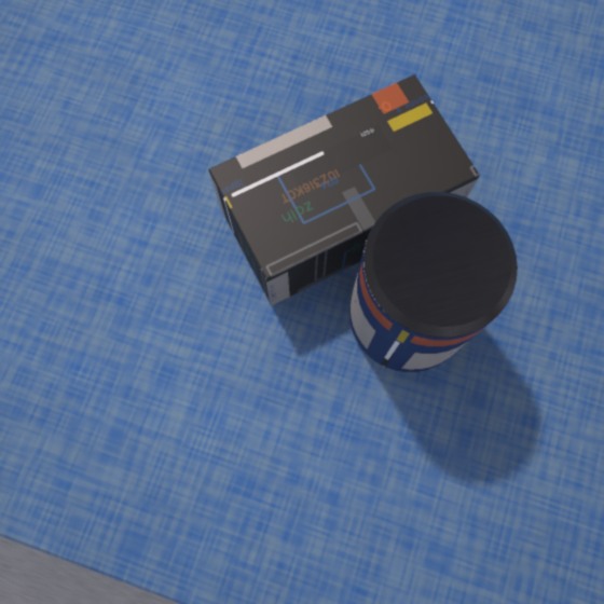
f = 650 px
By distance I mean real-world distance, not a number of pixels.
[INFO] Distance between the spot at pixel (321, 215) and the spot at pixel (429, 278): 9.0 centimeters
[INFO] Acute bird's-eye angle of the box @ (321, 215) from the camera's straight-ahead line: 63 deg
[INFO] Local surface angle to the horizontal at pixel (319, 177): 0 deg
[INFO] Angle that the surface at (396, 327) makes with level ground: 89 deg
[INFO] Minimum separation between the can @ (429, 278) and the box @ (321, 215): 0.9 centimeters
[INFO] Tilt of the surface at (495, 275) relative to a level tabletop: 0 deg
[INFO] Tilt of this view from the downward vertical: 15 deg
